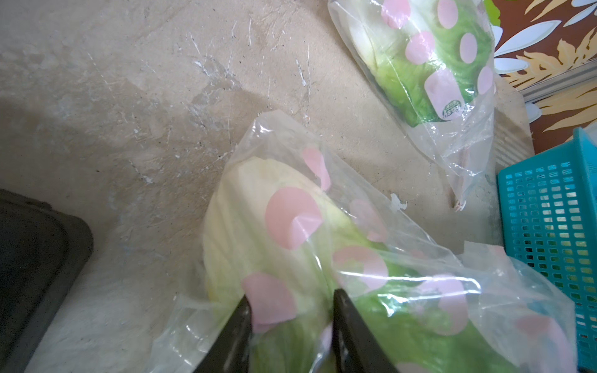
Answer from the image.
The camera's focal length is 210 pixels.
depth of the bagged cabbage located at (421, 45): 19.4 centimeters
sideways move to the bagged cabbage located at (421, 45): right 11.6 centimeters
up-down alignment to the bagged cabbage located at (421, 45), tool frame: up 10.8 centimeters
